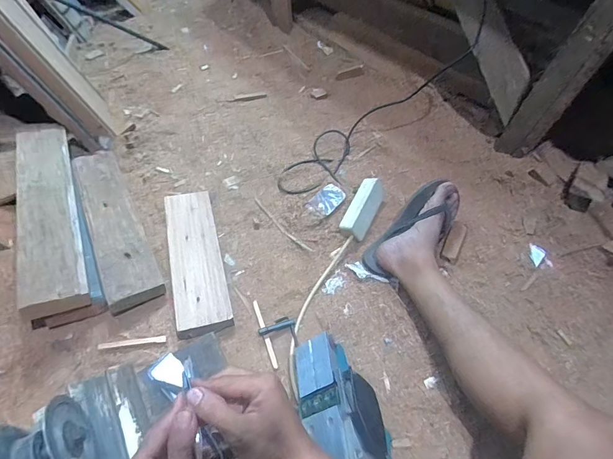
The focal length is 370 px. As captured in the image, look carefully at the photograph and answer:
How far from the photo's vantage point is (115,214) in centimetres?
91.4

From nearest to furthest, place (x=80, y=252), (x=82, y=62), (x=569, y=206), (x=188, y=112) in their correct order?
1. (x=80, y=252)
2. (x=569, y=206)
3. (x=188, y=112)
4. (x=82, y=62)

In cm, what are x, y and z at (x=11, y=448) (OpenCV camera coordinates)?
(-38.4, 28.6, 47.8)

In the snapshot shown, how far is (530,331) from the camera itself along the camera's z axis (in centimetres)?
72.1

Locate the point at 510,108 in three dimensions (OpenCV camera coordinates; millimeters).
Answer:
(513, -303, 922)

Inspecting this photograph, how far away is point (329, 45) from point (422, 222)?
1050 millimetres

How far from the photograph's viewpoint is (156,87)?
1.436 metres

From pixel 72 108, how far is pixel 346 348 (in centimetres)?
104.3

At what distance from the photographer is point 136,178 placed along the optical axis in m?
1.066

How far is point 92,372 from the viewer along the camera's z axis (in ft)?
2.342

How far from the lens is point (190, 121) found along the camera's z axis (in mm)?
1246

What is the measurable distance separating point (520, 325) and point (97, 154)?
1.215 meters

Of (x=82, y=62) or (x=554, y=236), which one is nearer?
(x=554, y=236)

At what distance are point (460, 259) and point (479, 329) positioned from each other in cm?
24.6

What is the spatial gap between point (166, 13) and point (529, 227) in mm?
2156

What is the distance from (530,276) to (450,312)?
10.16 inches

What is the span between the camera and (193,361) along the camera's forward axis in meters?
0.686

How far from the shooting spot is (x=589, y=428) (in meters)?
0.446

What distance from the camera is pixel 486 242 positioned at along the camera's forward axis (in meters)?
0.846

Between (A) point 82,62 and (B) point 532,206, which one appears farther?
(A) point 82,62

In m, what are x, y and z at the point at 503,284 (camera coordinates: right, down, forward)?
(0.419, 0.117, 0.783)

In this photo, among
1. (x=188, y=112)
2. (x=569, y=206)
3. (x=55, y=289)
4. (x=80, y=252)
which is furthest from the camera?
(x=188, y=112)
